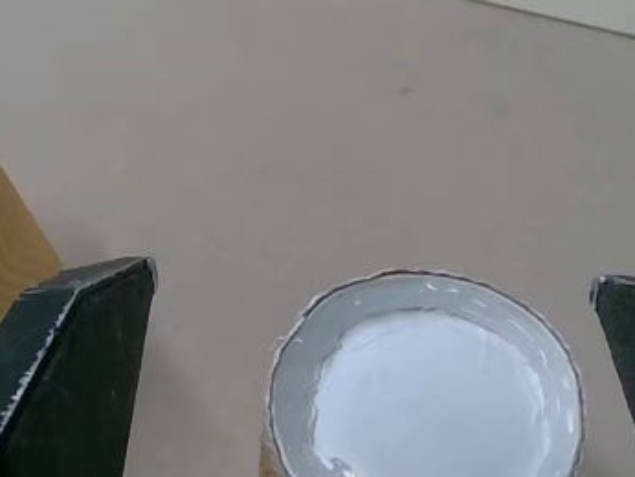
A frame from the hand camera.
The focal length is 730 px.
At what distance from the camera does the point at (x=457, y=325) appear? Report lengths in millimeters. Approximately 127 mm.
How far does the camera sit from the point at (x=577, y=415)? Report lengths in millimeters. 113 mm or so.
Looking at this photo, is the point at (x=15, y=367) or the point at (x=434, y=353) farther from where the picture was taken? That's the point at (x=434, y=353).
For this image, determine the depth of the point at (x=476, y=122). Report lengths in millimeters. Maybe 279 mm.
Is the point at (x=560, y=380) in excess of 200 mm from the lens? no
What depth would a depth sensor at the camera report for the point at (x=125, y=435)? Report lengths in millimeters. Close to 88 mm.
